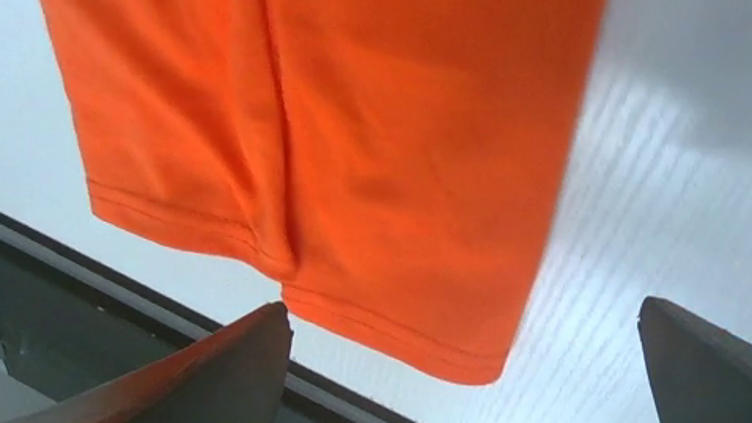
tool tip to the orange hem at pixel (392, 331) along axis:
5.1 cm
left or right the orange hem at pixel (392, 331):
Left
